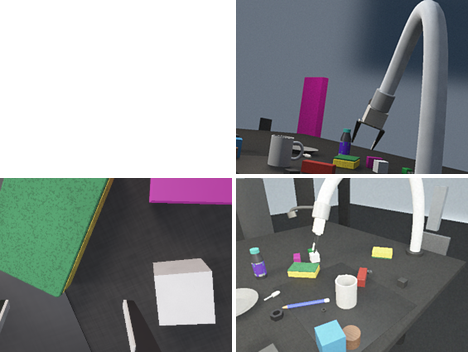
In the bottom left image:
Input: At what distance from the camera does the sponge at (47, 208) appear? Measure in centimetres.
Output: The sponge at (47, 208) lies at roughly 18.5 cm from the camera.
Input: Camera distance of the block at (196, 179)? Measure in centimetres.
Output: Seen from the camera, the block at (196, 179) lies at a depth of 16.3 cm.
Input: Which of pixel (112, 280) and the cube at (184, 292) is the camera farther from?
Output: Of pixel (112, 280) and the cube at (184, 292), the more remote from the camera is pixel (112, 280).
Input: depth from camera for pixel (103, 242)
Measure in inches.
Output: Pixel (103, 242) has a depth from the camera of 8.6 in.
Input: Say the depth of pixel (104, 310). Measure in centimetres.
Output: Pixel (104, 310) lies at roughly 23.5 cm from the camera.
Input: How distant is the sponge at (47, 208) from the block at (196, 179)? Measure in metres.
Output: In the real scene, the block at (196, 179) and the sponge at (47, 208) are separated by 0.102 m, point to point.
